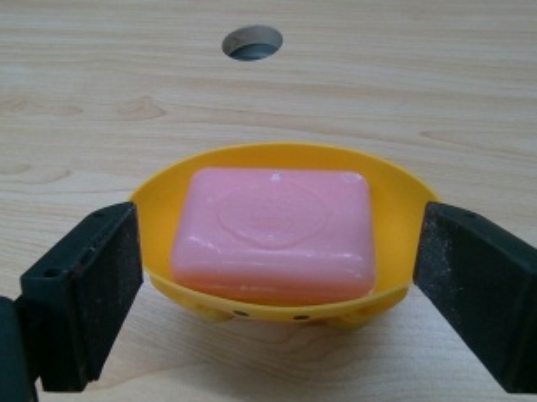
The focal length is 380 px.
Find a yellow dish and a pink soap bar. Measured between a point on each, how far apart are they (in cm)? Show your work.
Yellow dish: at (400, 193), depth: about 15.6 cm
Pink soap bar: at (274, 246), depth: about 14.1 cm
Difference in the image plane: about 5.6 cm
Depth difference = 15.6 - 14.1 = 1.5 cm
Total distance = sqrt(difference in the image plane^2 + depth difference^2) = sqrt(5.6^2 + 1.5^2) = 5.8 cm
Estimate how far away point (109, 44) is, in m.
0.33
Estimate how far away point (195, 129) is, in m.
0.26
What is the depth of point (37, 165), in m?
0.26
